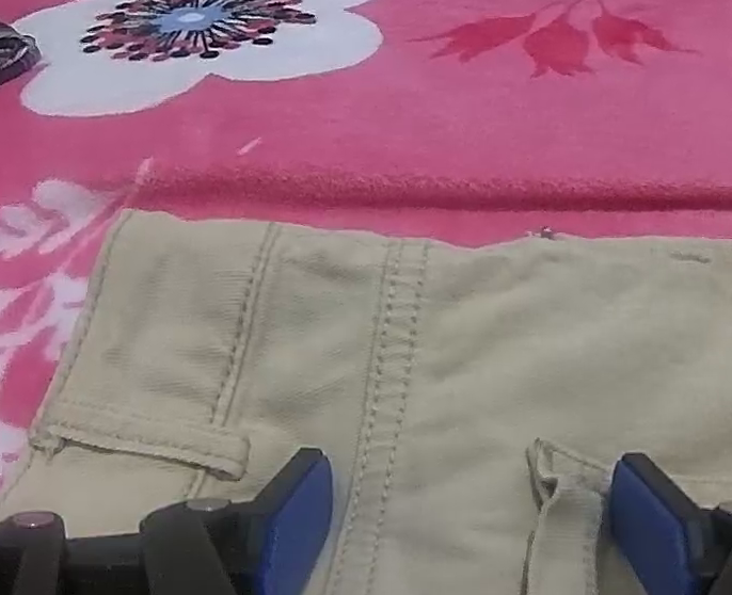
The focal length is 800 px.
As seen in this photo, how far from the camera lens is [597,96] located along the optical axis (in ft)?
1.168

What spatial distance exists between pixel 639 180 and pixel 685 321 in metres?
0.116

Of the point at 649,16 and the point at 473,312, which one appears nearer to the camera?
the point at 473,312

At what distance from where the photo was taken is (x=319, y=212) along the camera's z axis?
0.274 m

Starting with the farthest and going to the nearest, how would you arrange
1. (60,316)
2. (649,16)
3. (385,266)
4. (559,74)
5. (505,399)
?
(649,16) > (559,74) > (60,316) > (385,266) > (505,399)

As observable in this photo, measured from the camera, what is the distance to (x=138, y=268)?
18.5 cm

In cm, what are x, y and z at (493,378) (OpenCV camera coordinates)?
(2.7, 1.7, 16.7)

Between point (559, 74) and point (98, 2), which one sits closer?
point (559, 74)

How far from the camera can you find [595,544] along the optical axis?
0.136m

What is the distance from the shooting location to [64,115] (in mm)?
354

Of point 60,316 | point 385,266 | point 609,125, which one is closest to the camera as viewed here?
point 385,266

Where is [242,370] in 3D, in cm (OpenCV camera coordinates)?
(-2.7, 1.6, 17.0)

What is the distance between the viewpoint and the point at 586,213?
274 millimetres

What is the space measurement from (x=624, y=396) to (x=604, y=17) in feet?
1.116

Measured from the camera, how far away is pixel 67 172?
0.998 feet

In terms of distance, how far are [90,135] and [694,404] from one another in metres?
0.277

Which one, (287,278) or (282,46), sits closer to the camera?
(287,278)

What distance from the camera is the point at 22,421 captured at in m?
0.195

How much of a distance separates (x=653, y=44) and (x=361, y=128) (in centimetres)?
18.9

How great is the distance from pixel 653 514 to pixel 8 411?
164mm

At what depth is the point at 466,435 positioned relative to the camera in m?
0.158

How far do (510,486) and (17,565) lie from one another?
93 millimetres

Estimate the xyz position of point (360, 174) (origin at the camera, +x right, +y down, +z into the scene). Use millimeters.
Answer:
(-2, -44, 286)
